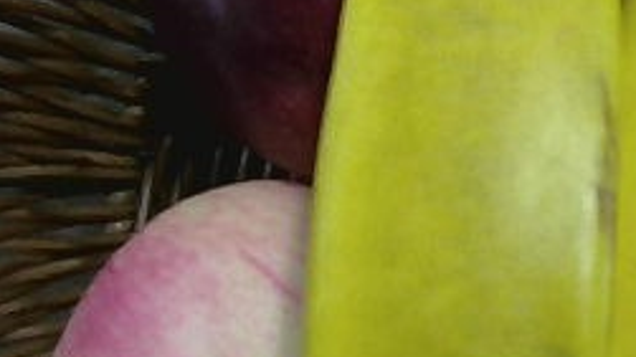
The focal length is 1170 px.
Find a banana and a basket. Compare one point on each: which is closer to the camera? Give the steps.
Banana: at (462, 183), depth ≈ 14.3 cm
Basket: at (29, 155), depth ≈ 23.5 cm
Comparison: 14.3 < 23.5
Closer to the camera: banana
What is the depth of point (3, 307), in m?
0.23
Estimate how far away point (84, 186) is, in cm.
24.4
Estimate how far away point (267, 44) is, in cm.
20.0
